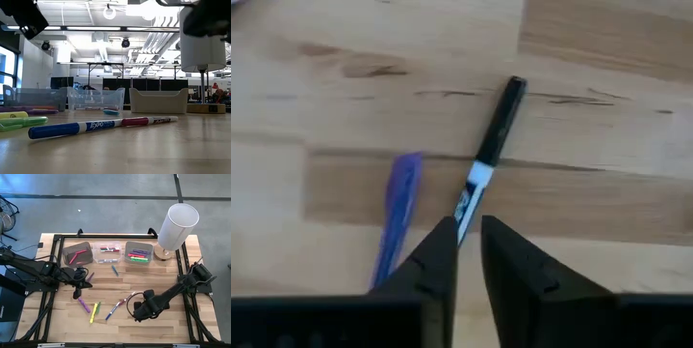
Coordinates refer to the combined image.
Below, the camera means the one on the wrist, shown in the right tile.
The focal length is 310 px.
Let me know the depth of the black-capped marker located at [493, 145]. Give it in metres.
0.164 metres
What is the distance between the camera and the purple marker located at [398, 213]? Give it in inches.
6.5 inches
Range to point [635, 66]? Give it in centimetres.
18.0 centimetres
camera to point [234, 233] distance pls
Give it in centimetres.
15.1 centimetres
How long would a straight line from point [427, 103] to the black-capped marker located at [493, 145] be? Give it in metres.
0.040 metres
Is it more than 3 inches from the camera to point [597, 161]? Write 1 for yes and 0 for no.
1
